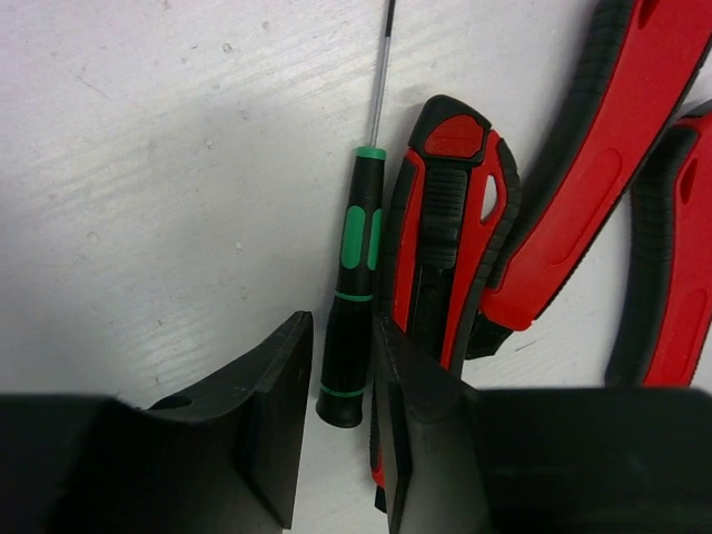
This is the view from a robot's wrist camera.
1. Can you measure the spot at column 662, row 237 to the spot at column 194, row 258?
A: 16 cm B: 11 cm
A
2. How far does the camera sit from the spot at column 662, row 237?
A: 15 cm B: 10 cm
A
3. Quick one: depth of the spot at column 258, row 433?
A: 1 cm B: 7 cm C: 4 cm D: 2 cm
B
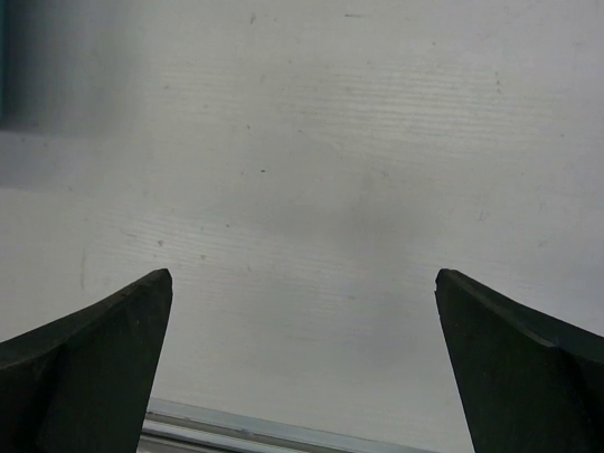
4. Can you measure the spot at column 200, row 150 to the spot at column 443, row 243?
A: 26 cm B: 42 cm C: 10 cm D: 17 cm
D
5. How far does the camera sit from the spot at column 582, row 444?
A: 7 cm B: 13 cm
A
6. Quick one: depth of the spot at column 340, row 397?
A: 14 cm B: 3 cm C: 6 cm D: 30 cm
D
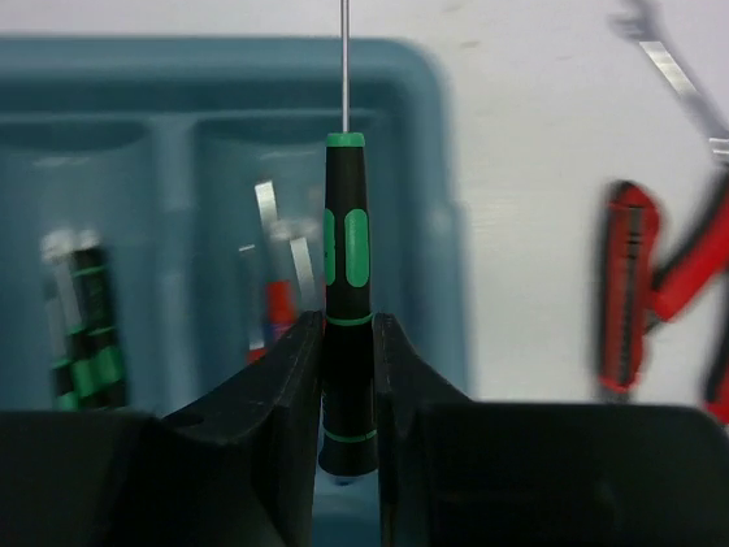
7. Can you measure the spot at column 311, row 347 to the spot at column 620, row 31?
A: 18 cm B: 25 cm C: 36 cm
C
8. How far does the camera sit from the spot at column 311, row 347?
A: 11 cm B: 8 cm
A
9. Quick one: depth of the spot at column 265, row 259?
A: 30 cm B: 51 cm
A
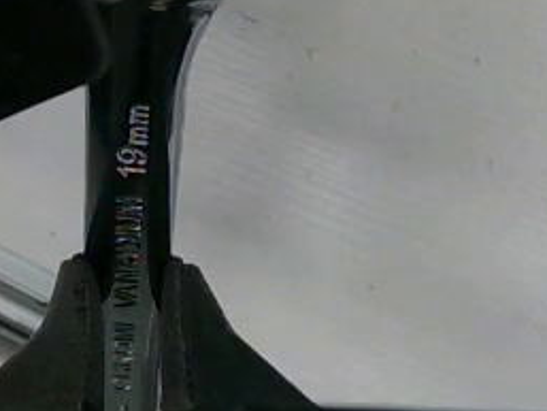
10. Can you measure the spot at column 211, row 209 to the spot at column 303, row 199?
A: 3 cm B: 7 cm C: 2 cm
A
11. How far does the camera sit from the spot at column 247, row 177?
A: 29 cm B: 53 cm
A
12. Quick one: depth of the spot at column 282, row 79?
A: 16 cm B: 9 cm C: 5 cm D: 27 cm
D
